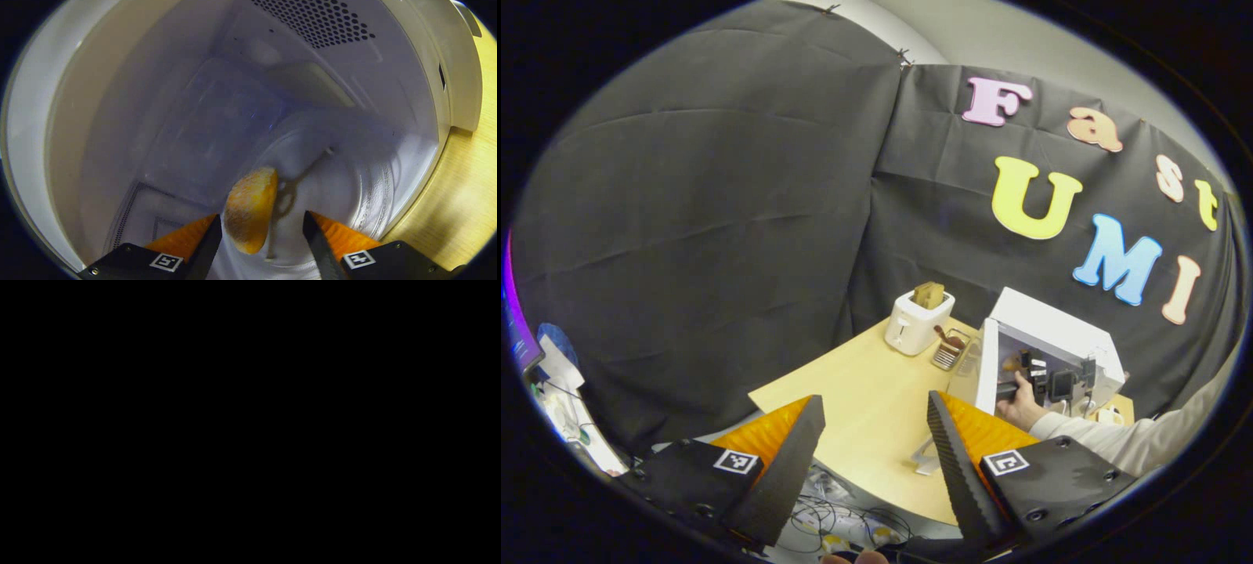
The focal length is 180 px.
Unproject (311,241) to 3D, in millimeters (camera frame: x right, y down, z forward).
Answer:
(46, 87, 104)

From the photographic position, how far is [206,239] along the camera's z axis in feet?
0.311

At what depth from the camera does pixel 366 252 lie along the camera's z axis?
5.4 centimetres

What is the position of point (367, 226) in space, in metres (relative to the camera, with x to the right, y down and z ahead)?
(0.093, 0.079, 0.100)

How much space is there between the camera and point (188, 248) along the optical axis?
0.259ft

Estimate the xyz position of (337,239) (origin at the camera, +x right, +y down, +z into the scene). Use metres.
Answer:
(0.051, 0.068, 0.079)

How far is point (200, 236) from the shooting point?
9.7 centimetres

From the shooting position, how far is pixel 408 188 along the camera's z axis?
8.9 centimetres

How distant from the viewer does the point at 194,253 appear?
0.244 ft

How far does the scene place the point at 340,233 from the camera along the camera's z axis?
86 mm

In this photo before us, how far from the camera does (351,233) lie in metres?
0.081

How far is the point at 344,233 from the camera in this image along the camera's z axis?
0.277ft
